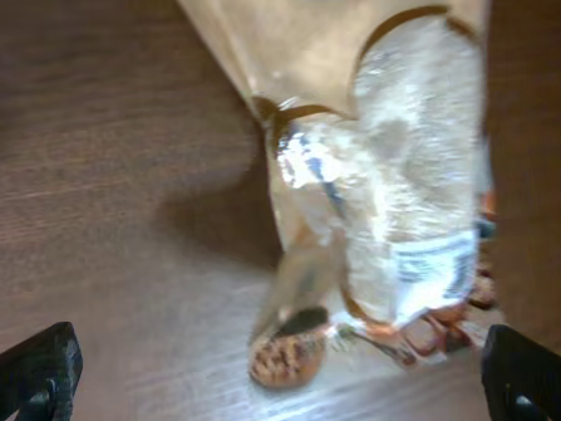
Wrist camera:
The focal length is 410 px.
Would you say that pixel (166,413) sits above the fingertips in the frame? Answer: no
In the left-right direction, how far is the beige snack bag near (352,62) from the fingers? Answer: 0.026 meters right
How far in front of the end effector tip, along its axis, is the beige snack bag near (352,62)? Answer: 0.089 meters
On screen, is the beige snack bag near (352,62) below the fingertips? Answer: no
